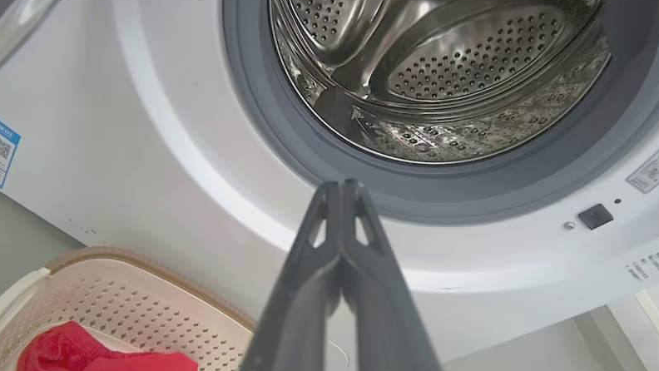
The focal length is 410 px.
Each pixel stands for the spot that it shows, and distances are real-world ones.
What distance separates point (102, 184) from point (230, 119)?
16.8cm

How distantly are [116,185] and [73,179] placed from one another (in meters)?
0.05

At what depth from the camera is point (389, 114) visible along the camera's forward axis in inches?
29.38

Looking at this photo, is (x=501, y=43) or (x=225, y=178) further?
(x=501, y=43)

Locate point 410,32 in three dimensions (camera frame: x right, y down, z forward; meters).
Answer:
(0.134, -0.254, 0.669)

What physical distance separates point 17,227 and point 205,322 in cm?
26.0

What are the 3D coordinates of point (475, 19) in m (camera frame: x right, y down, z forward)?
(0.234, -0.267, 0.639)

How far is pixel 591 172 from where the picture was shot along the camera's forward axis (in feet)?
1.09

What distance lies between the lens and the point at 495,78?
694 millimetres

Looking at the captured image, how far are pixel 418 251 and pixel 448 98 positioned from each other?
1.283ft

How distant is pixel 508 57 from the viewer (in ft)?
2.20

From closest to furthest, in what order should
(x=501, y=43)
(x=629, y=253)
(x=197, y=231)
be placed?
(x=629, y=253), (x=197, y=231), (x=501, y=43)

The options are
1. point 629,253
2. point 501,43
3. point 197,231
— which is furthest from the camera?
point 501,43

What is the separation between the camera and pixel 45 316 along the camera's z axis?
0.43m

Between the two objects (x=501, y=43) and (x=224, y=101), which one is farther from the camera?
(x=501, y=43)

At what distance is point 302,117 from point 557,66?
0.48 meters

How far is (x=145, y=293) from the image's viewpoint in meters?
0.45

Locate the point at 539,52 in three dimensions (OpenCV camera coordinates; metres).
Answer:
(0.349, -0.221, 0.658)

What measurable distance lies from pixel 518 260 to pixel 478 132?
0.32 m

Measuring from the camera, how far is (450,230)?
406mm

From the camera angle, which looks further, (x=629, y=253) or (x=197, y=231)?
(x=197, y=231)

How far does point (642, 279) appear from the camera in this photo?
37.0 cm

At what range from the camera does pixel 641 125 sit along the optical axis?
0.30 meters
